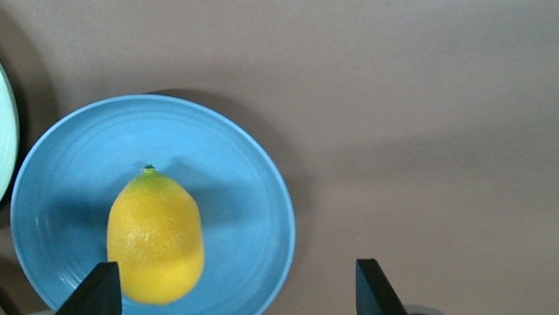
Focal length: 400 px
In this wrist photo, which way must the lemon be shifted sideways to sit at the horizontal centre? Right.
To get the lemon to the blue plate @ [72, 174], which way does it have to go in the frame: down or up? Up.
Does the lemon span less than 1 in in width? Nope.
